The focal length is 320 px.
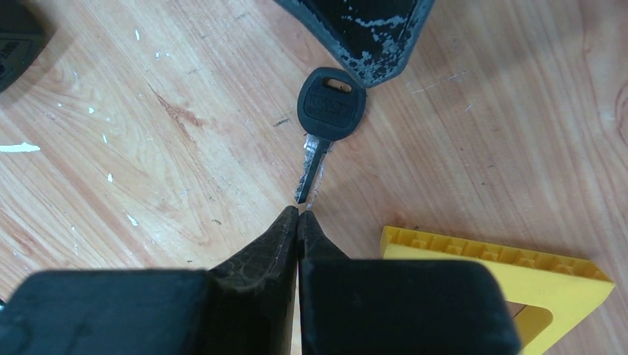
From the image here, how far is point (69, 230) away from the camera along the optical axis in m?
0.183

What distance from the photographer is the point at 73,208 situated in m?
0.176

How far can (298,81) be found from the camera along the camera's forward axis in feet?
0.429

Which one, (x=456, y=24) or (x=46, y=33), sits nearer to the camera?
(x=456, y=24)

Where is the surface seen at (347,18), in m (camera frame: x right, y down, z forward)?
(0.008, -0.035, 0.070)

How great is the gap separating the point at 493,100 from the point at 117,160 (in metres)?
0.174

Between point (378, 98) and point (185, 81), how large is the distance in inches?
3.26

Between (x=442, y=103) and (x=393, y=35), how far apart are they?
63 millimetres

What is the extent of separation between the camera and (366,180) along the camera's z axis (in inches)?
5.69

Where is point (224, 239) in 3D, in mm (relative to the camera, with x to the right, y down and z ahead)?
(-46, 34, 170)

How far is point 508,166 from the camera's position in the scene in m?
0.133

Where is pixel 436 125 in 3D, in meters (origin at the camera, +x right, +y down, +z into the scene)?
(0.052, -0.021, 0.130)

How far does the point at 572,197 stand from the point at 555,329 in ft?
0.205

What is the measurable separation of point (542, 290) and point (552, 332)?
26 mm

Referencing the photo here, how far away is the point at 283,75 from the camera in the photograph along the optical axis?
131mm

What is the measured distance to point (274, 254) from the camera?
3.47 inches

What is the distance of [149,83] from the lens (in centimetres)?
14.0

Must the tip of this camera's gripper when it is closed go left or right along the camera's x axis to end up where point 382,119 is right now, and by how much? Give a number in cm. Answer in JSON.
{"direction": "right", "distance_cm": 3.6}

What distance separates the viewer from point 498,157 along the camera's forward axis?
0.434 ft

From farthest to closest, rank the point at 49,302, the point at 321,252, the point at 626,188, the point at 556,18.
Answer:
the point at 626,188 > the point at 556,18 > the point at 321,252 > the point at 49,302

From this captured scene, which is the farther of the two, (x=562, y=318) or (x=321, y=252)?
(x=562, y=318)

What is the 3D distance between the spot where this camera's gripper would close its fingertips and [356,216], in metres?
0.028

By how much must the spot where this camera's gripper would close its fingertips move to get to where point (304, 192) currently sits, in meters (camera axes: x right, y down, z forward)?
(0.003, -0.010, 0.001)

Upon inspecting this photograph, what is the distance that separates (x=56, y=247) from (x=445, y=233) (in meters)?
0.221

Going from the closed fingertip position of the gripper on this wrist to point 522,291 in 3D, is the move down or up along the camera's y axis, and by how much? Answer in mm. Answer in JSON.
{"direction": "down", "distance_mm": 33}

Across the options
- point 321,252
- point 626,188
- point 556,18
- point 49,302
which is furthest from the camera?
point 626,188

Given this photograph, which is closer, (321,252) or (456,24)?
(321,252)
